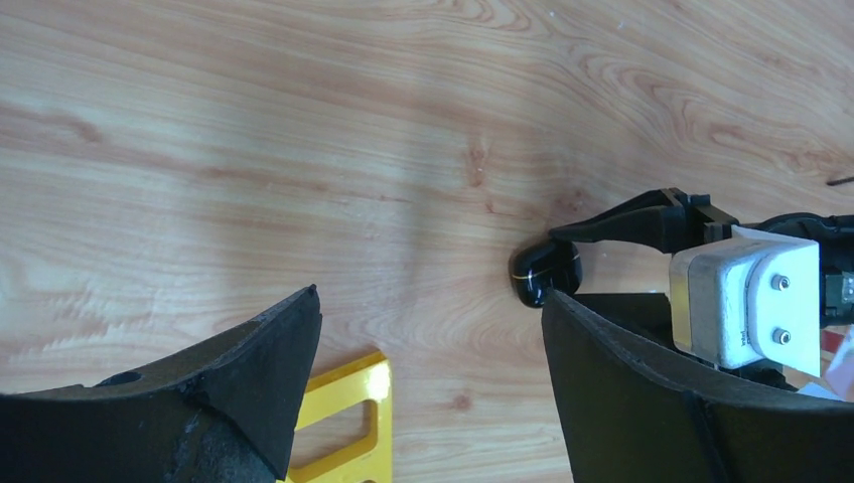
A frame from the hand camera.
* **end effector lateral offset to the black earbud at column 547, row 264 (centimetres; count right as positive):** +7.9
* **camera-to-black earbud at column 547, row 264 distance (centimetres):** 30.2
